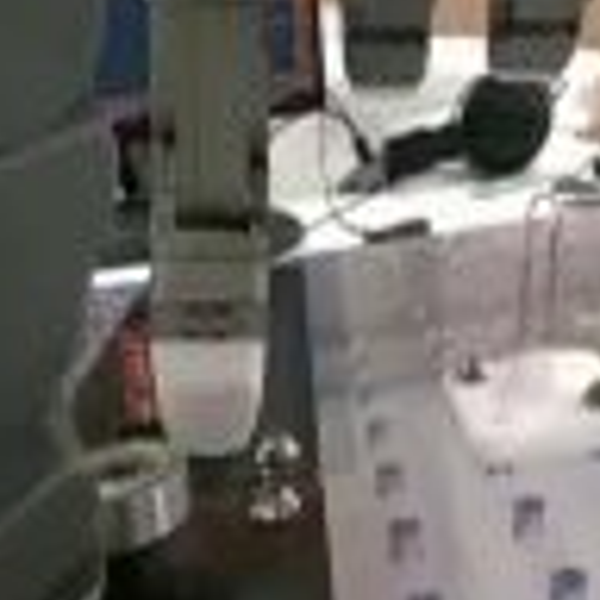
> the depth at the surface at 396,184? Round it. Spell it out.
One hundred two centimetres
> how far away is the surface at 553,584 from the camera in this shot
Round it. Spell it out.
Fourteen centimetres
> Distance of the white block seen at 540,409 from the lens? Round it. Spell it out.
Nineteen centimetres
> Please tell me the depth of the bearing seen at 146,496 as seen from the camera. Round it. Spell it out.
Fourteen centimetres
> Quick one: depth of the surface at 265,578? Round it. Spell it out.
Fourteen centimetres
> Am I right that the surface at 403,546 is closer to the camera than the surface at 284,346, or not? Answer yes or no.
Yes
